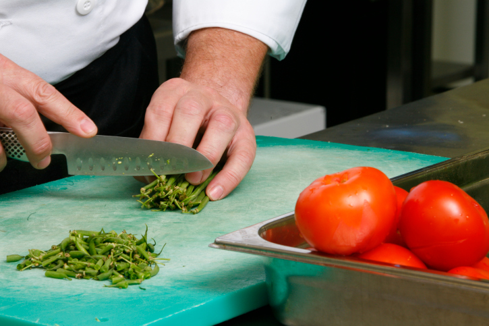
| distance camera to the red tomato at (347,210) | 71 centimetres. |
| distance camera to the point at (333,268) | 70 centimetres. |
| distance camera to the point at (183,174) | 103 centimetres. |
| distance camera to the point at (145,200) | 104 centimetres. |
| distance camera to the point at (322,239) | 72 centimetres. |
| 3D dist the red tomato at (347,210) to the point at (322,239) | 3 centimetres. |
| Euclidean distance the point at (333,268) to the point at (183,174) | 37 centimetres. |
